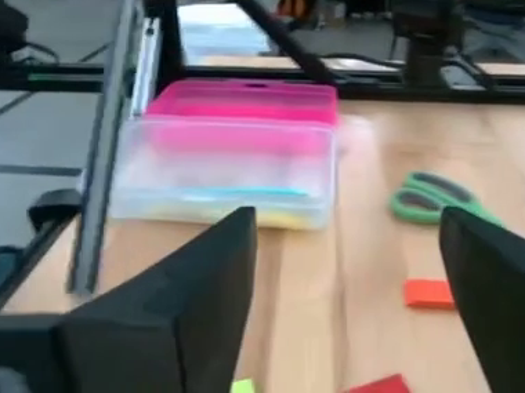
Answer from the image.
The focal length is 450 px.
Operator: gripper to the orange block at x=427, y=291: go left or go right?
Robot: Right
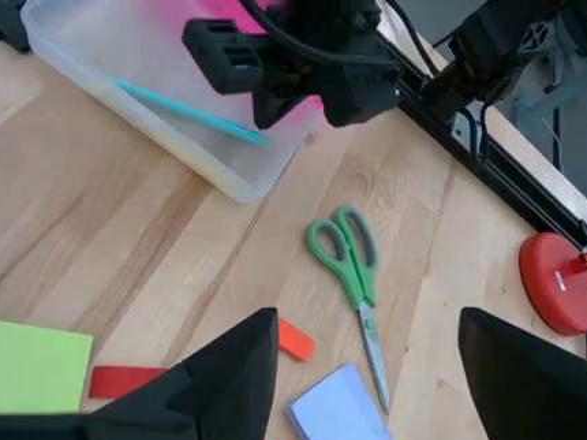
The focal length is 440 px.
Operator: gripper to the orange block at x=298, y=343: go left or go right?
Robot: Left
